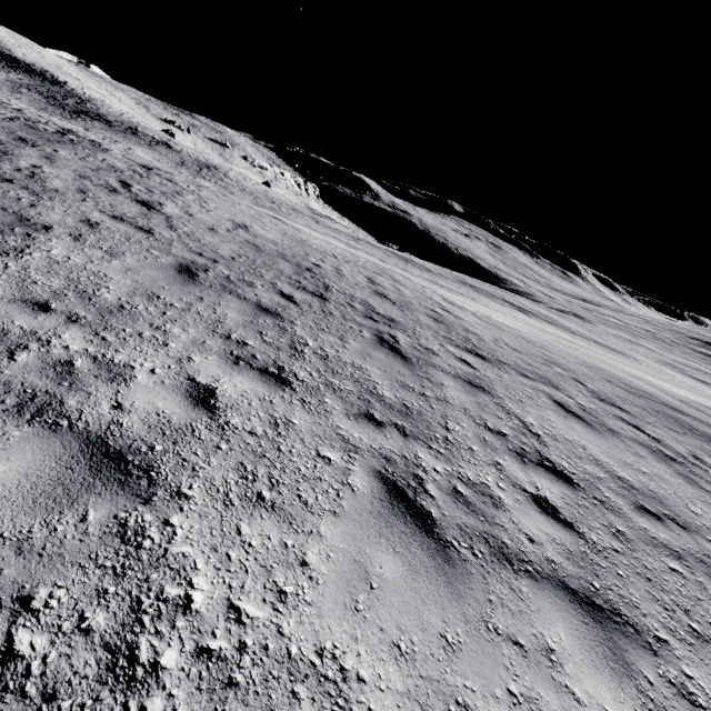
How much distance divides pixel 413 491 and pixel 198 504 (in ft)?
6.61

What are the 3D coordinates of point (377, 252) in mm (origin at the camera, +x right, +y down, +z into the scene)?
(2813, -13342, 46156)

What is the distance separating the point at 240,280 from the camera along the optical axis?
24.0 feet

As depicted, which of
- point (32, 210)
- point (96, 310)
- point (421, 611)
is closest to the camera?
point (421, 611)

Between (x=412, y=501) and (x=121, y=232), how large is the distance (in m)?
7.63

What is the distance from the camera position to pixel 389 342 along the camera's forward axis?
287 inches

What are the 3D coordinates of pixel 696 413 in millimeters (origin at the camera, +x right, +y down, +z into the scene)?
(11591, 1985, 12102)

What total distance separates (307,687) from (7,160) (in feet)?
41.1

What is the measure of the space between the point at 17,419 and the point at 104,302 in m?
2.46

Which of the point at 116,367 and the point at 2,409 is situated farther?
the point at 116,367

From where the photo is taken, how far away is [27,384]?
2998 millimetres

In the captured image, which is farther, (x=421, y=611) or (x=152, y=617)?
(x=421, y=611)

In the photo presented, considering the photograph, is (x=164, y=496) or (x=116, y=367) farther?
(x=116, y=367)

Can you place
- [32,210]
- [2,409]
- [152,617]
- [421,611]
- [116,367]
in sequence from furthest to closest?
1. [32,210]
2. [116,367]
3. [2,409]
4. [421,611]
5. [152,617]

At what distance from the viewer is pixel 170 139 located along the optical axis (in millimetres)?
70938

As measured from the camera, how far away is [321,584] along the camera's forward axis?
7.80 feet

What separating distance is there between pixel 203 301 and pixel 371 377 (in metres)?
3.00

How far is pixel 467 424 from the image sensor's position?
209 inches

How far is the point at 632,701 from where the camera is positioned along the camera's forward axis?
244 cm

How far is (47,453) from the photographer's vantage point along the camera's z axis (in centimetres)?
251

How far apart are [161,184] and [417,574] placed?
15557 millimetres

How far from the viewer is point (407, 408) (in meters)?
5.11

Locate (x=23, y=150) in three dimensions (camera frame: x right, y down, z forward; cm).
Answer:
(-942, -582, 1009)
